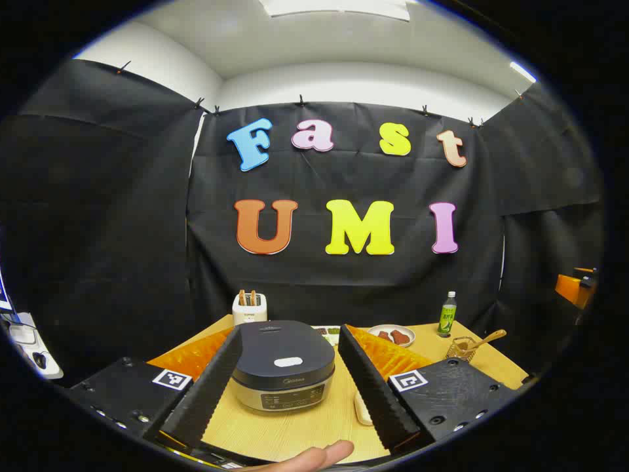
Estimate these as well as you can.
Input: How far do you reckon the spot at [181, 292] is from the spot at [255, 82] in centimetres? Number only.
Output: 168.6
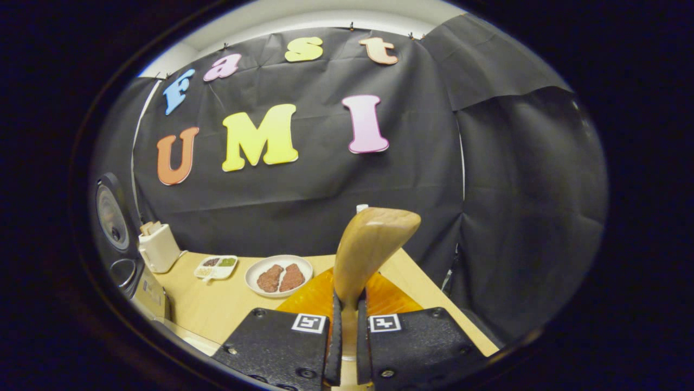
Input: How far do you reckon the spot at [383, 199] is from the spot at [397, 174] in centimetres? Number only.
Output: 13.2
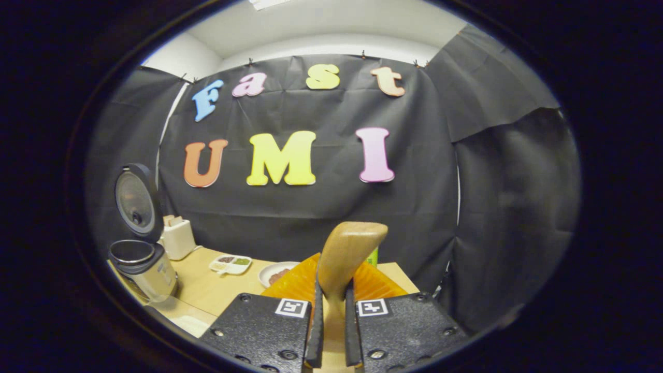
Input: How far do you reckon the spot at [330, 200] is from the spot at [191, 170] in centimetres? Number only.
Output: 84.1
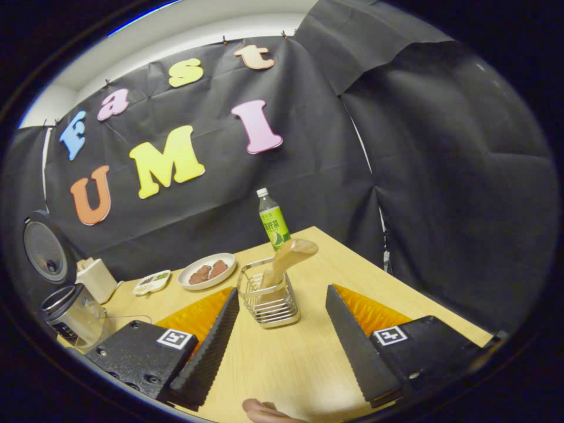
Input: How far do you reckon the spot at [379, 312] is from the spot at [368, 343] in centimetres? Number only.
Output: 3.5
